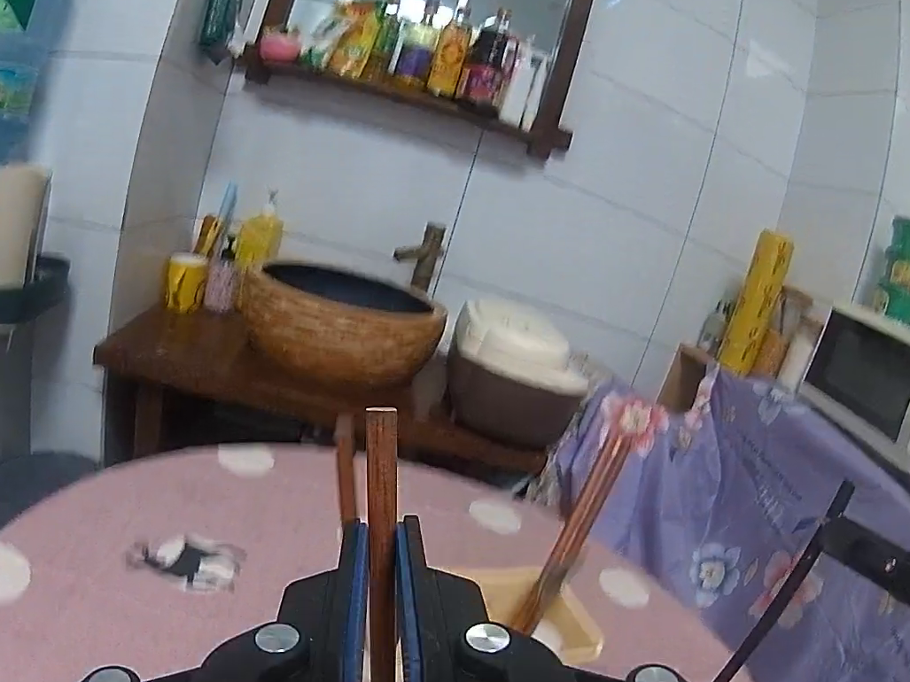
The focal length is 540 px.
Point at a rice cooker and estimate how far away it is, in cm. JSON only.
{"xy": [516, 382], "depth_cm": 81.6}
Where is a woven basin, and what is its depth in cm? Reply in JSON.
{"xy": [338, 326], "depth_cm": 84.4}
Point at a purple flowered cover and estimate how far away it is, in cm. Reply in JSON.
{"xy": [723, 490], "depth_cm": 99.0}
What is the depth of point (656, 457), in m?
0.87
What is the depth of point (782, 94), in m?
1.03
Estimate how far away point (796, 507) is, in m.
0.78
